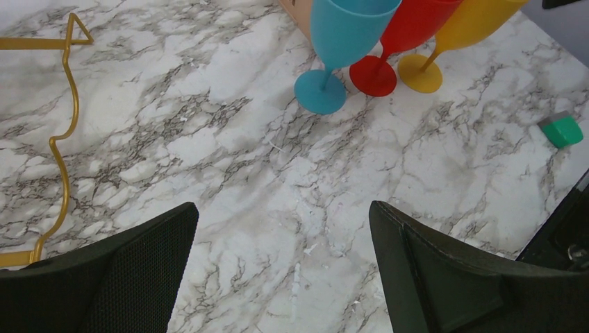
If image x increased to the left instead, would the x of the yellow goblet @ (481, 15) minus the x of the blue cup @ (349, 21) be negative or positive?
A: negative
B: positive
A
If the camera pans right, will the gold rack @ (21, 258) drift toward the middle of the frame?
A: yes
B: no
B
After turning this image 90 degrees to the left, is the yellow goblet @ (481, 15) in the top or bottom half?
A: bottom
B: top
B
